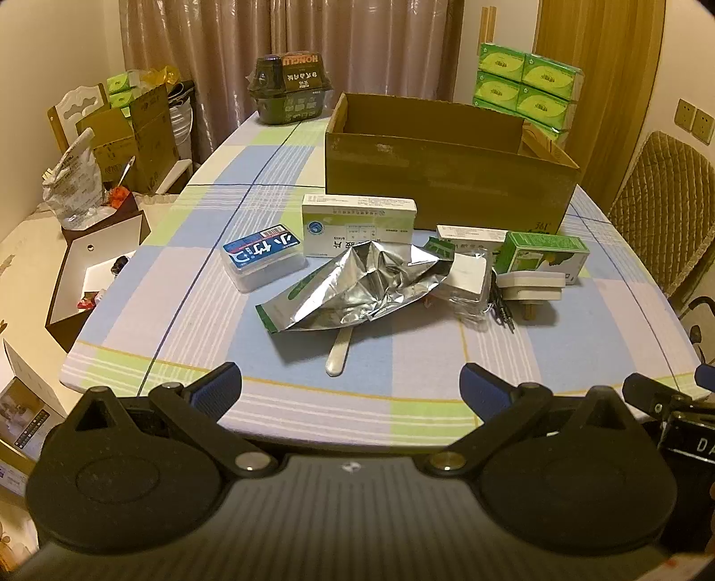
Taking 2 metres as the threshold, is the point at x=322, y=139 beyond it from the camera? no
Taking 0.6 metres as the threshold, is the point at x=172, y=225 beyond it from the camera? no
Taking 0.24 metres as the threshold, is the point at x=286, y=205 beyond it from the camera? yes
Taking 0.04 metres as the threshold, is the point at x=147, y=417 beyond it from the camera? yes
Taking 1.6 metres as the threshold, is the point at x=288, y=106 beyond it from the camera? no
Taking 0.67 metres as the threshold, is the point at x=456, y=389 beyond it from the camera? no
